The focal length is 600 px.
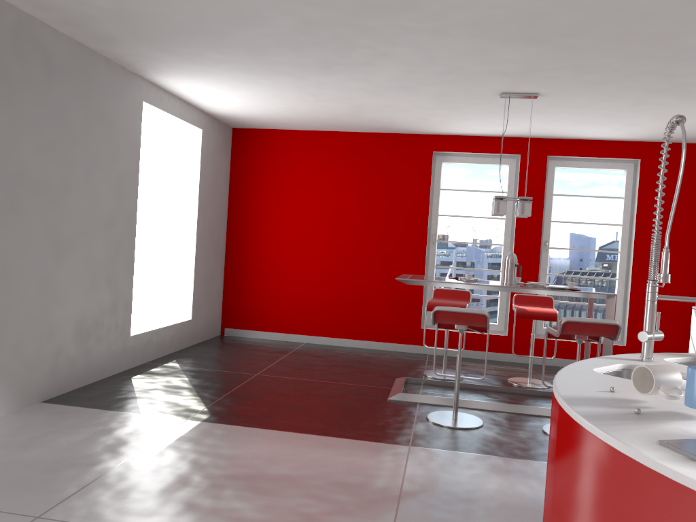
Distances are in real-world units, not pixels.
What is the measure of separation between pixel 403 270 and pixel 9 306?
172 inches

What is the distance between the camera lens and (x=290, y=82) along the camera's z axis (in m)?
5.17

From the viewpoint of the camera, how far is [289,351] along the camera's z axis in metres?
6.76

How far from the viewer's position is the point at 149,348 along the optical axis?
5778 mm

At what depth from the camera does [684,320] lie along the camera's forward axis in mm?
6692

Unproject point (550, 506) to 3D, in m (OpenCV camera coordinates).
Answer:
(0.56, 0.68, 1.66)

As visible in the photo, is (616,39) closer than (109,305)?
Yes

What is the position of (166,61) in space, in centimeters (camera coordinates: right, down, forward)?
(-144, -158, 477)

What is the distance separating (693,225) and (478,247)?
233cm

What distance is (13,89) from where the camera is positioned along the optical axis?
3796mm

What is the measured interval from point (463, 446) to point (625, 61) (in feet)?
9.14

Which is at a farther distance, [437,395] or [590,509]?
[437,395]

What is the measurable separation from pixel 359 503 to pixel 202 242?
4486 mm

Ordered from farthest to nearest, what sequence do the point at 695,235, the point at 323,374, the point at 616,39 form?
the point at 695,235 > the point at 323,374 > the point at 616,39

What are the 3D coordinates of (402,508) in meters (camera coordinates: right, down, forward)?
(0.26, 1.19, 2.90)

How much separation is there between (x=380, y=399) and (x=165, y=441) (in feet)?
6.17

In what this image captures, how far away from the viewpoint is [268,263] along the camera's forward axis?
747cm

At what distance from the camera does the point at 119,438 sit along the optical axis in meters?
3.62

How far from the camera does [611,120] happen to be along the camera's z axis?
5.82 meters

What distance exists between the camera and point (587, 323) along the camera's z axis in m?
4.08

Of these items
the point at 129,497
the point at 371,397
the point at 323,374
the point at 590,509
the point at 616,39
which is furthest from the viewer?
the point at 323,374

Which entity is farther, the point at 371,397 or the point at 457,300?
the point at 457,300

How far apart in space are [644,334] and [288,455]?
210 cm
